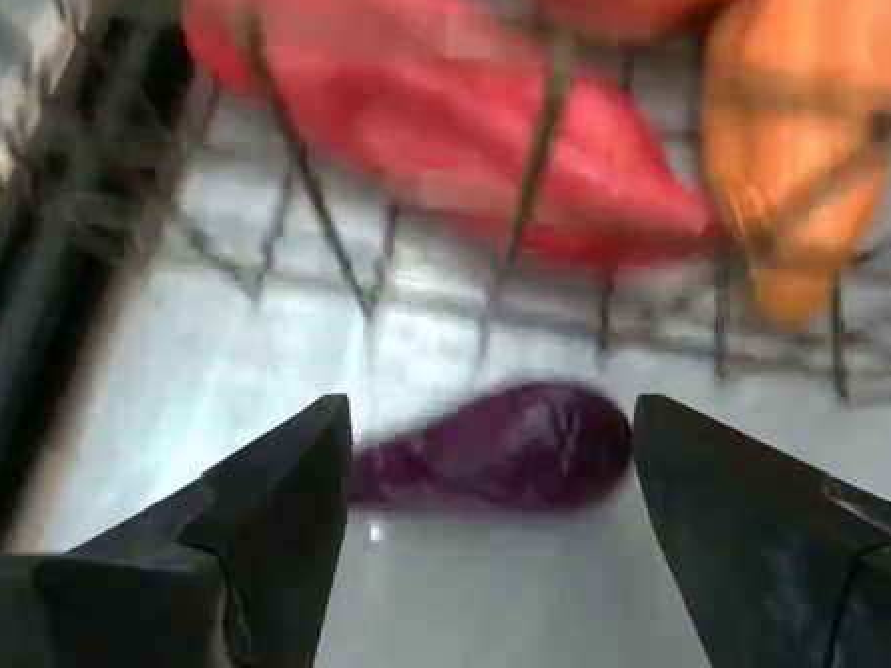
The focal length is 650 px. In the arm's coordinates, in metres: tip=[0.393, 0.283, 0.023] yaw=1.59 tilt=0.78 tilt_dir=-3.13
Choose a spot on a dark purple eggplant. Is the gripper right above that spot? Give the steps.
Dark purple eggplant: pixel (527, 451)
Spot straight below the gripper: (492, 430)
Offset right in the image ≈ 0.005 m
Offset up in the image ≈ -0.004 m
Image right, in the arm's axes = (cos(yaw), sin(yaw)) = (cos(1.59), sin(1.59)) = (-0.019, 1.000)
Image up, in the arm's axes = (-sin(yaw), cos(yaw)) = (-1.000, -0.019)
Move = offset right × image right + offset up × image up = 0.005 × (-0.019, 1.000) + (-0.004) × (-1.000, -0.019) = (0.004, 0.005) m
Goal = tip + move = (0.393, 0.283) + (0.004, 0.005) = (0.397, 0.288) m
Length of the move = √(0.004² + 0.005²) = 0.006 m
Lined up (within 0.02 m)? 0.006 < 0.02, so yes
